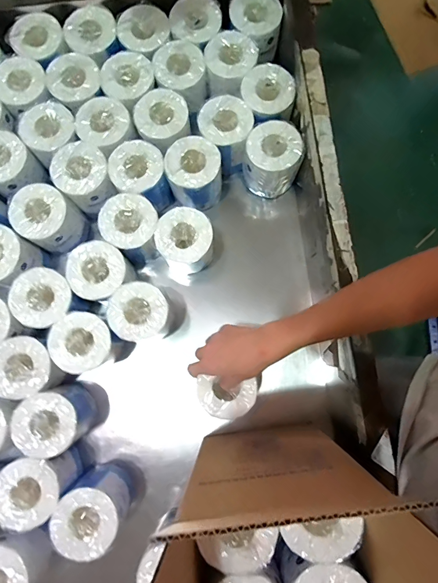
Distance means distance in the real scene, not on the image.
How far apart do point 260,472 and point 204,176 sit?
1.486ft

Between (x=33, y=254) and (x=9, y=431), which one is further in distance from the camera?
(x=33, y=254)

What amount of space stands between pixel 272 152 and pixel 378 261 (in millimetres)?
1153

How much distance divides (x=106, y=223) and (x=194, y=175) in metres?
0.169

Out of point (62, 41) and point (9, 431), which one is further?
point (62, 41)

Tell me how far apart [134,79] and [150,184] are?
21.1 centimetres

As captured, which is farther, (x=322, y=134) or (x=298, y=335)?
(x=322, y=134)

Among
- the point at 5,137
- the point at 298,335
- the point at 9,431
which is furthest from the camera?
the point at 5,137

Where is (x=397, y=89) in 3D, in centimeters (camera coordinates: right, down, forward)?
(75.1, -85.2, 147.1)

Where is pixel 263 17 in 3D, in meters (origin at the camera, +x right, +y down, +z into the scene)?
(0.082, -0.500, 0.636)

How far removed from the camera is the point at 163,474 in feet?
2.137

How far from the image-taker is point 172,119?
0.614 m

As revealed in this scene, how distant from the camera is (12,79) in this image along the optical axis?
24.77 inches

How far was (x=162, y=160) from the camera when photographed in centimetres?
60.3

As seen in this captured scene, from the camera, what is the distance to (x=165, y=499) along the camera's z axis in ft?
2.081

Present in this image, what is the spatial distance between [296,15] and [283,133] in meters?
0.213

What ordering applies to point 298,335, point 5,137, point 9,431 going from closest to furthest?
1. point 298,335
2. point 9,431
3. point 5,137

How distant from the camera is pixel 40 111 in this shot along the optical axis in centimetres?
61.6

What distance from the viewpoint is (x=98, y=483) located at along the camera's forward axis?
53.6cm

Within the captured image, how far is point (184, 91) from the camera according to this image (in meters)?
0.629

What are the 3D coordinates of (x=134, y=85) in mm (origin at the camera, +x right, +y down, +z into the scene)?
(-152, -370, 628)

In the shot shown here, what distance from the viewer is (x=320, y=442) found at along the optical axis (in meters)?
0.477

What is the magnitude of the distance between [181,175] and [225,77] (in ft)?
0.677
